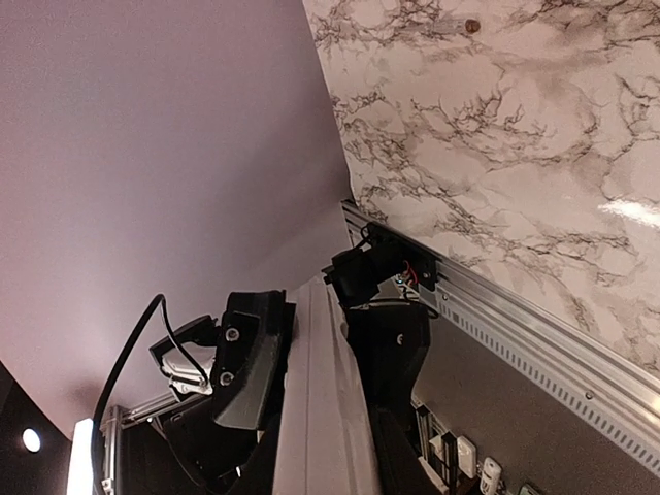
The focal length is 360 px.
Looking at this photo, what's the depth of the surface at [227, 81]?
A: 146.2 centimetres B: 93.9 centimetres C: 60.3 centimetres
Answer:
C
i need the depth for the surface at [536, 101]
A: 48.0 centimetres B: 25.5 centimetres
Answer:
B
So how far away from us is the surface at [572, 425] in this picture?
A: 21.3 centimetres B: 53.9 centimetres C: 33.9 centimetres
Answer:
C
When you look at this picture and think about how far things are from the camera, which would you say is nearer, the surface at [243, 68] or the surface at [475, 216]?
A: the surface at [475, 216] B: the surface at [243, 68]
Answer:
A
